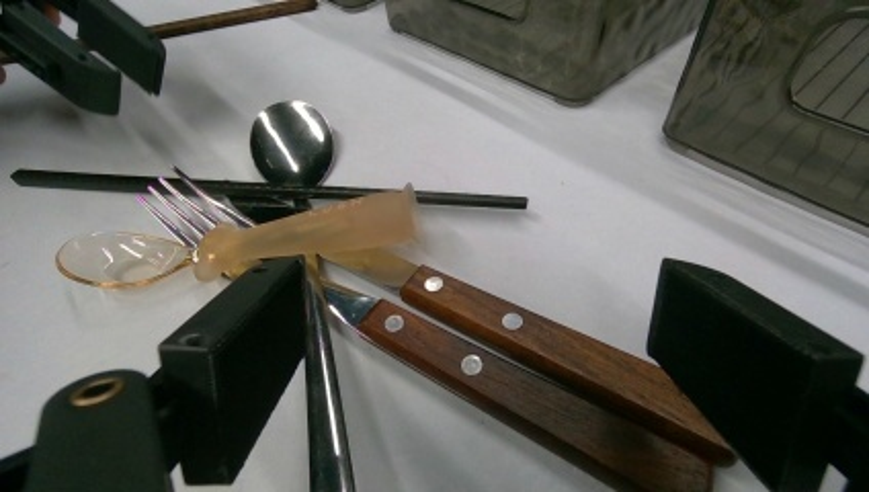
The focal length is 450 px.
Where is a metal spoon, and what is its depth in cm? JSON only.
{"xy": [292, 132], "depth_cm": 19.9}
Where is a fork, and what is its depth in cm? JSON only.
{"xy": [330, 466], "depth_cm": 11.3}
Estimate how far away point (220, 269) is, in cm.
15.2
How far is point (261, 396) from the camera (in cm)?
6.9
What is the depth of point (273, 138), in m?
0.20
